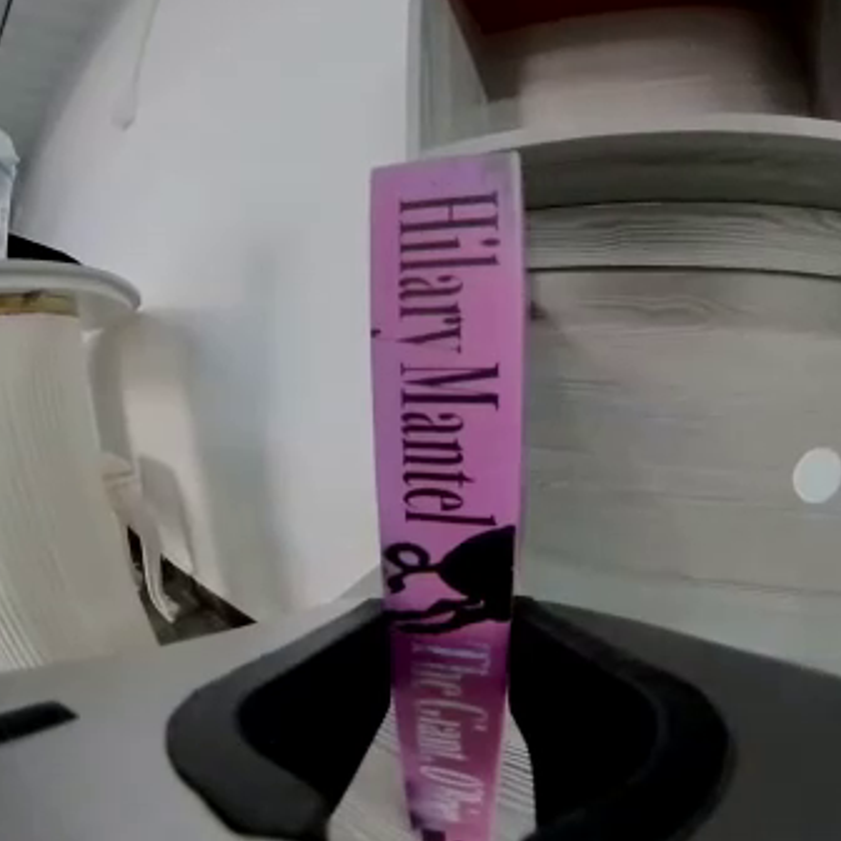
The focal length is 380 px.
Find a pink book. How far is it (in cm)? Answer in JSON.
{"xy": [446, 411], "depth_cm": 8.1}
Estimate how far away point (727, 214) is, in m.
0.24
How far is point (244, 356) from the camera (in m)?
0.55
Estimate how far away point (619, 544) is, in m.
0.34
